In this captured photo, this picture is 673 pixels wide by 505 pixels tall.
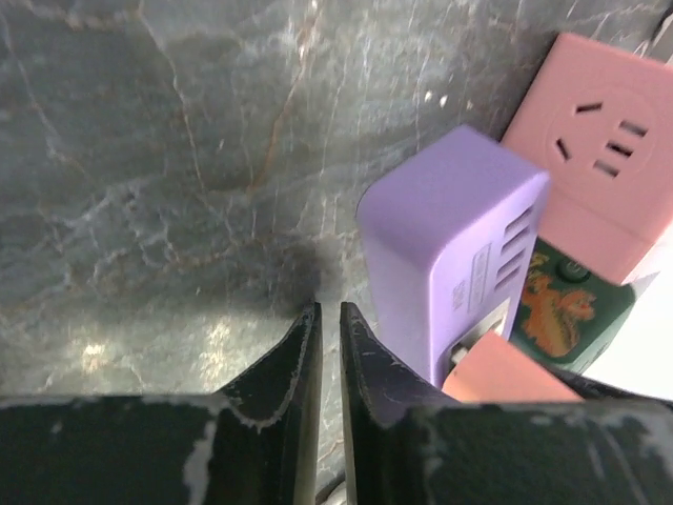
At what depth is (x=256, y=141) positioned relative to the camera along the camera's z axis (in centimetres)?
9.8

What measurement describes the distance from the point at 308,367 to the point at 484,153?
0.081m

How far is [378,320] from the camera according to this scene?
0.180 metres

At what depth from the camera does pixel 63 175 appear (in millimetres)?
78

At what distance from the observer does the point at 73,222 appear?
0.275 feet

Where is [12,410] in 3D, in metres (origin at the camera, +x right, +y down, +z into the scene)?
(-0.025, 0.012, 0.034)

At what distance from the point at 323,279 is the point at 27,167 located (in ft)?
0.286

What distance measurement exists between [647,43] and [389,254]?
6.19 inches

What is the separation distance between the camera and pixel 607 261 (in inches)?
5.36

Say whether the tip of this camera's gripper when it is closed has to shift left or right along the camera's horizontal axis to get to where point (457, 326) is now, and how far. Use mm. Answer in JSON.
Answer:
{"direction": "right", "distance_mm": 43}

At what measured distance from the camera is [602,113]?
134 millimetres

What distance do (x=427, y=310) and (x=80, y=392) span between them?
3.64 inches

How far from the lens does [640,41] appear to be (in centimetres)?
18.5

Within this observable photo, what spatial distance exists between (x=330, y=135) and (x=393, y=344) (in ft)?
0.327

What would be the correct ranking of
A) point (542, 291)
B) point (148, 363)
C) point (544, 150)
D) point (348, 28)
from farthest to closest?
point (542, 291), point (544, 150), point (148, 363), point (348, 28)

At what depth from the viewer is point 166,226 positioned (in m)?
0.097

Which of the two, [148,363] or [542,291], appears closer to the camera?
[148,363]

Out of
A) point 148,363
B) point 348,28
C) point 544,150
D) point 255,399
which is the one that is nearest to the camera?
point 255,399

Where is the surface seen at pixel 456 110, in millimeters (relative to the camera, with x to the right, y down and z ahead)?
(36, -42, 136)

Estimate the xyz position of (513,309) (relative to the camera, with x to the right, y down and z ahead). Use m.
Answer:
(0.071, 0.023, 0.183)

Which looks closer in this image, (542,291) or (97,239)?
(97,239)

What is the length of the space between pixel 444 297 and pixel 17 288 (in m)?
0.102

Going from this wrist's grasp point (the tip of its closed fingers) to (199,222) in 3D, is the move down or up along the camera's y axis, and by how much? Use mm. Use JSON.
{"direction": "up", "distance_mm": 26}

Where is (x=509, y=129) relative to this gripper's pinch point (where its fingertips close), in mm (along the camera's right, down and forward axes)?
(61, -61, 5)

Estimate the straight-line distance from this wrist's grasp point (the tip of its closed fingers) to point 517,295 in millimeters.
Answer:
77

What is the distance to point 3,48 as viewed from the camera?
6.3 centimetres

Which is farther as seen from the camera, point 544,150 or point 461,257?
point 544,150
